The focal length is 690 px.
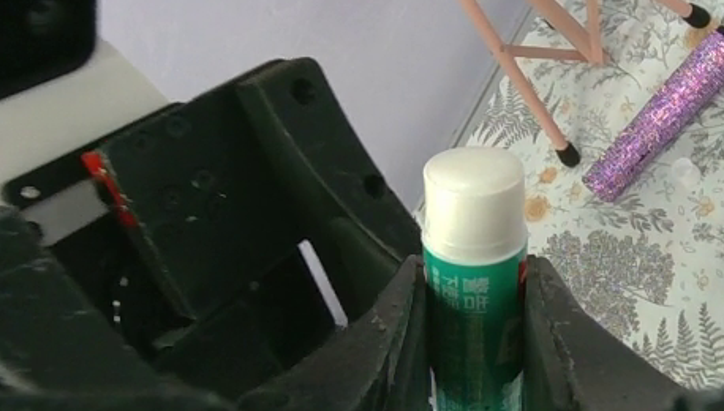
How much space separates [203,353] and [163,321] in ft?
0.044

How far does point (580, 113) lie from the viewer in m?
0.704

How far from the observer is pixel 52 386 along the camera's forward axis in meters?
0.140

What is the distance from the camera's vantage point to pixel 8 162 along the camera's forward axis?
0.169 meters

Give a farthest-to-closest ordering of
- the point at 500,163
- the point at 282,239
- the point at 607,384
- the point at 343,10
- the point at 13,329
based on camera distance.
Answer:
the point at 343,10, the point at 282,239, the point at 13,329, the point at 500,163, the point at 607,384

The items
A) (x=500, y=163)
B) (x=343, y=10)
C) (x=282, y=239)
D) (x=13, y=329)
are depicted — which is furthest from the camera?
(x=343, y=10)

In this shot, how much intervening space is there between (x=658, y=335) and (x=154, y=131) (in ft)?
1.613

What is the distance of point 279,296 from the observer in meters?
0.209

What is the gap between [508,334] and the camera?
12.5 cm

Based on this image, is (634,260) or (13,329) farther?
(634,260)

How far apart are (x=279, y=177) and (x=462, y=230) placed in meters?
0.090

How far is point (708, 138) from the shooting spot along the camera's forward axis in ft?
1.877

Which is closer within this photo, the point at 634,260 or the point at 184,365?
the point at 184,365

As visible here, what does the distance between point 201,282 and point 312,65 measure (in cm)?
6.5

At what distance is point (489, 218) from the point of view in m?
0.113

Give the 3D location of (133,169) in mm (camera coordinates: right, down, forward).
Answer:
(-53, -9, 173)

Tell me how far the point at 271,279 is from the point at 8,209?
0.244ft

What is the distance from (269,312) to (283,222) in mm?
27

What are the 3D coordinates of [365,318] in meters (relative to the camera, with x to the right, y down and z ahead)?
(0.001, 0.018, 0.108)

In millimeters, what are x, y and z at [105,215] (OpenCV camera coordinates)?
(-61, 2, 180)

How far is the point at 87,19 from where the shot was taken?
17.0cm

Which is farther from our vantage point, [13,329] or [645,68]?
[645,68]

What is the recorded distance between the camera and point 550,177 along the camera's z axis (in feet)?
2.318
